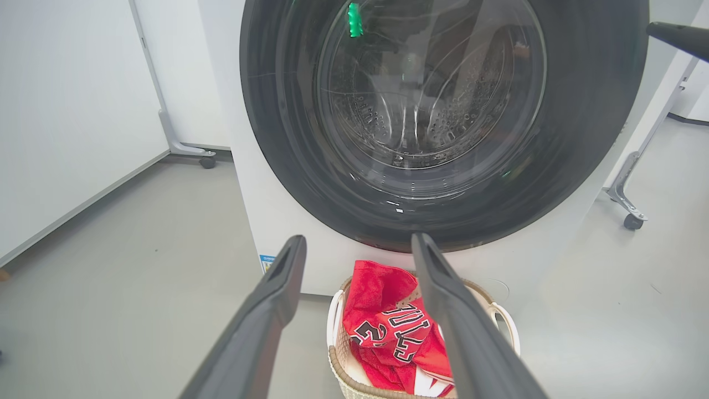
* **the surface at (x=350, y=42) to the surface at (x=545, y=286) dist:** 73.5 cm.
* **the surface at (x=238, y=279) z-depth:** 67.1 cm.
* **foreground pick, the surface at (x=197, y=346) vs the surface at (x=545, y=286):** The surface at (x=197, y=346).
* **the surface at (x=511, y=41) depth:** 32.1 cm.
